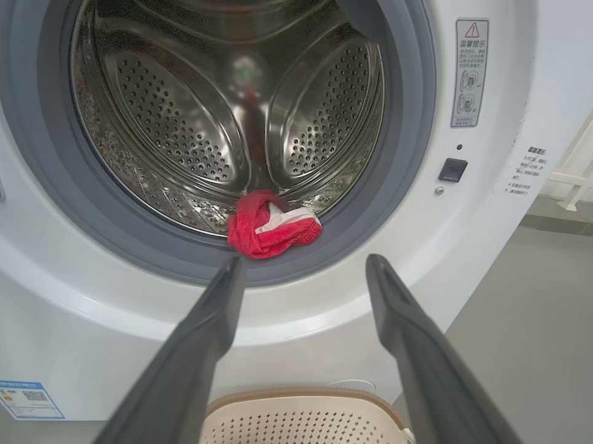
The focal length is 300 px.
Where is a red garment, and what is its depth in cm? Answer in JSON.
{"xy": [262, 236], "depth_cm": 33.4}
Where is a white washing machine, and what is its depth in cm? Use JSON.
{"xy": [394, 110], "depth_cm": 25.9}
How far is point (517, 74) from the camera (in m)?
0.228
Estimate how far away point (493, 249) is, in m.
0.322
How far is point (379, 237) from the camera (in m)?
0.318
